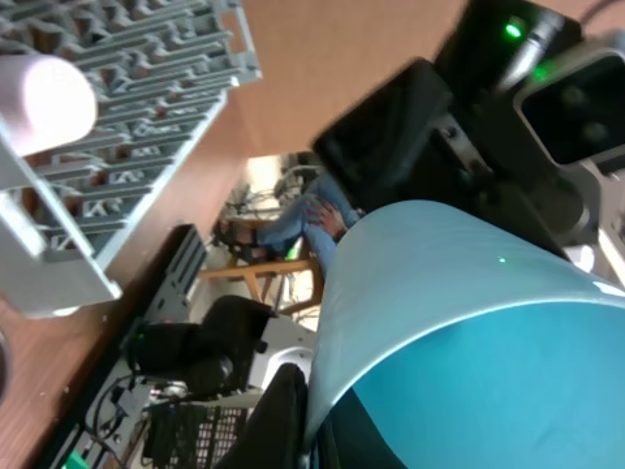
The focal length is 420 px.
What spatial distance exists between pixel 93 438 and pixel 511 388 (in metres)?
0.407

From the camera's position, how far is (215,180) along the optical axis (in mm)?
732

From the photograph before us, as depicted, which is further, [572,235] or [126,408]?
[126,408]

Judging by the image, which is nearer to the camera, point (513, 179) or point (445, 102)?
point (445, 102)

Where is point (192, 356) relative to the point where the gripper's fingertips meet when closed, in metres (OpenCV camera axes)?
(-0.114, 0.084, 0.312)

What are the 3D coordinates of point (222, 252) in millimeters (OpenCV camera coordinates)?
(-457, 89, 2124)

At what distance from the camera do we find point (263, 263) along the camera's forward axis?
1.975 metres

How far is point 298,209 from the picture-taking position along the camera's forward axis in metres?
1.893

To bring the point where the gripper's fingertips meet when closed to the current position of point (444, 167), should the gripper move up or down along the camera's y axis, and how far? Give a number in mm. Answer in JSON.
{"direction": "up", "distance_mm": 68}

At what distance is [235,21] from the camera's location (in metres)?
0.644

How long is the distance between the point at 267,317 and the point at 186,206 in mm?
277

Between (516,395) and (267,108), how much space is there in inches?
32.19

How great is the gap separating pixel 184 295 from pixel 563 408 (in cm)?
50.9

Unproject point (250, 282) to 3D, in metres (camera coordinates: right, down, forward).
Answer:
(-0.295, 0.226, 2.006)

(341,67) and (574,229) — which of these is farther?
(341,67)

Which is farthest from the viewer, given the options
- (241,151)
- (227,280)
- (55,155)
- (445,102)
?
(227,280)

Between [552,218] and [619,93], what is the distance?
0.106m

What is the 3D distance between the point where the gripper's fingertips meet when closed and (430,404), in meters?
0.049

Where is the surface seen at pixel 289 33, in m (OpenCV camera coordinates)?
(-0.042, -0.363, 0.762)

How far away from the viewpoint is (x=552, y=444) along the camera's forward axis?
0.111 m

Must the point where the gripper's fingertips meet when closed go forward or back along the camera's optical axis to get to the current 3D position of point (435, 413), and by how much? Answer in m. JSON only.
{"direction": "forward", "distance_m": 0.026}

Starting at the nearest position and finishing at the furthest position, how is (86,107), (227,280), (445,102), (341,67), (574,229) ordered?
(445,102) < (574,229) < (86,107) < (341,67) < (227,280)

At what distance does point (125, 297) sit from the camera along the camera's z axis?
0.483 metres

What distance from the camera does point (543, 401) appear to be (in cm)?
11.3

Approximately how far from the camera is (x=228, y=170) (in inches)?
31.15

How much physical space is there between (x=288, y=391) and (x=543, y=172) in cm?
18.8

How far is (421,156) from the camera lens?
0.218 m
